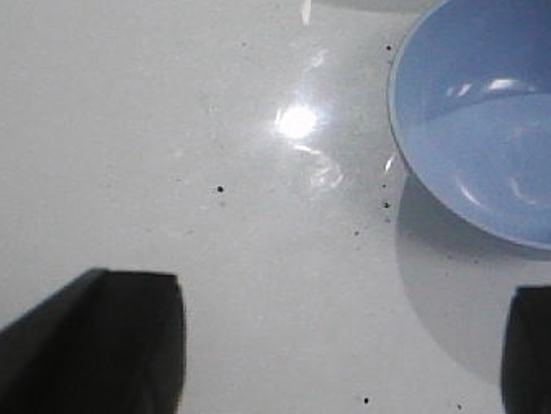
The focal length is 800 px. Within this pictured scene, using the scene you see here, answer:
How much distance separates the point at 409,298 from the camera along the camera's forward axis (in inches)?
13.81

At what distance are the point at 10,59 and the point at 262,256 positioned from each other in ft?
0.560

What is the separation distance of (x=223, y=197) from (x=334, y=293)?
7.0 cm

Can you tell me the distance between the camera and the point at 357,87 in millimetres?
400

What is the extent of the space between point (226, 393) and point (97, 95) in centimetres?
16.3

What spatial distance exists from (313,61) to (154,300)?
1.025ft

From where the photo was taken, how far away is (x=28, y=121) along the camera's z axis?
0.405m

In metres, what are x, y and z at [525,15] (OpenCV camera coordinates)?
(0.117, -0.090, 0.364)

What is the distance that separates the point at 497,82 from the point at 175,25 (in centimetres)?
17.0

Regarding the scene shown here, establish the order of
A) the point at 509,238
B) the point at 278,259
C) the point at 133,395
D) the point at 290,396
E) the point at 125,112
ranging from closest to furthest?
the point at 133,395 < the point at 509,238 < the point at 290,396 < the point at 278,259 < the point at 125,112

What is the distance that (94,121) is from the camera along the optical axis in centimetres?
40.2

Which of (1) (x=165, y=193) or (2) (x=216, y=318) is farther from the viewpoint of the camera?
(1) (x=165, y=193)

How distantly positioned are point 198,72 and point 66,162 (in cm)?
7.8

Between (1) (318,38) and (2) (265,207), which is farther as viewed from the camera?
(1) (318,38)

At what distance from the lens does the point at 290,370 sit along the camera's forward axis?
342 mm

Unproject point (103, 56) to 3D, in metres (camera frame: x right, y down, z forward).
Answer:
(-0.088, -0.077, 0.418)

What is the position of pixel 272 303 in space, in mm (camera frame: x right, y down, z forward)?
(-1, 42, 355)

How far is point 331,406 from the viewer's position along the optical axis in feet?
1.096

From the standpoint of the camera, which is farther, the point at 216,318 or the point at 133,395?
the point at 216,318

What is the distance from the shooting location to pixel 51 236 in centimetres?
37.7

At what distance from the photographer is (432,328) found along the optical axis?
344 millimetres

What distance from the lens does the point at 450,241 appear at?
0.362 m

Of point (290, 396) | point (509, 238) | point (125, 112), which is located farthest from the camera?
point (125, 112)
